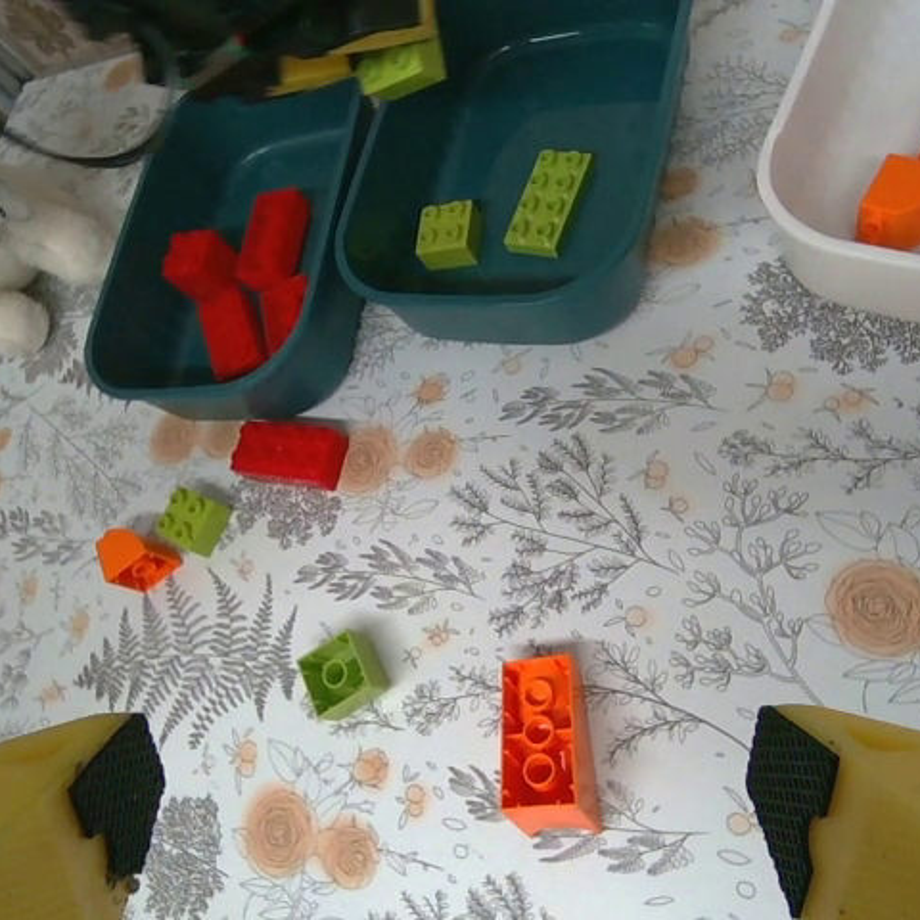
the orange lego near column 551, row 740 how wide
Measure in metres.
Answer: About 0.036 metres.
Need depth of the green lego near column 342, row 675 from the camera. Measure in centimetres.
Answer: About 36.9 centimetres.
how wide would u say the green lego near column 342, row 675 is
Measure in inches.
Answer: About 1.5 inches.
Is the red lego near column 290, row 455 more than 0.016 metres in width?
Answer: Yes.
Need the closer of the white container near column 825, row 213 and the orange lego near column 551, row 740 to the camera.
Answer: The orange lego.
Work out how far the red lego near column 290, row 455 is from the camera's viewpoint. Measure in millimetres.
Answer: About 419 millimetres.
